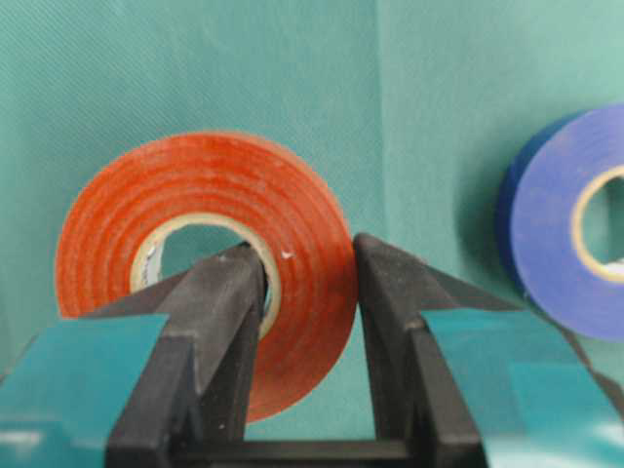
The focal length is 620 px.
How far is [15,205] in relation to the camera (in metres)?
0.212

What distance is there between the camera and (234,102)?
0.208 meters

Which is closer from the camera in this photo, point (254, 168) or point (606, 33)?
point (254, 168)

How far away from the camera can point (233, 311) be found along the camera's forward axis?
10.8 cm

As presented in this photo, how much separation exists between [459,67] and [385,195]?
0.162 ft

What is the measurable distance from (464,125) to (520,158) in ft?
0.070

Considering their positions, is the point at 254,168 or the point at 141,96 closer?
the point at 254,168

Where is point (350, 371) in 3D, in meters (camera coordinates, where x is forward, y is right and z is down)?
(0.221, 0.017, 0.051)

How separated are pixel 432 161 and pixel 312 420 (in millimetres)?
101

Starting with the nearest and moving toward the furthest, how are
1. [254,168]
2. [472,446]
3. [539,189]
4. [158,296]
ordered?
[472,446] < [158,296] < [254,168] < [539,189]

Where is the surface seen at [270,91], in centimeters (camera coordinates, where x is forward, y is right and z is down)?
(20.8, -1.1, -4.6)

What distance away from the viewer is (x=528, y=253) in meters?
0.199

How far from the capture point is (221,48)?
0.206m

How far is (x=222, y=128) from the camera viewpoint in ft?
0.687

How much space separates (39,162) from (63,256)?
3.36 inches

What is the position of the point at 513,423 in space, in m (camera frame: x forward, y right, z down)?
(0.067, 0.023, 0.021)

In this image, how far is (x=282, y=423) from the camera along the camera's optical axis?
0.223 metres

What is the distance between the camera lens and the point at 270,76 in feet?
0.681

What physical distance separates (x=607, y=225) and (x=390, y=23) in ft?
0.334

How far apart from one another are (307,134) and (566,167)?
8.4 cm

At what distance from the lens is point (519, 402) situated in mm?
70

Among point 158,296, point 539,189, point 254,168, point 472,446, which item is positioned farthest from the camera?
point 539,189

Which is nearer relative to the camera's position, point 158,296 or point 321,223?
point 158,296
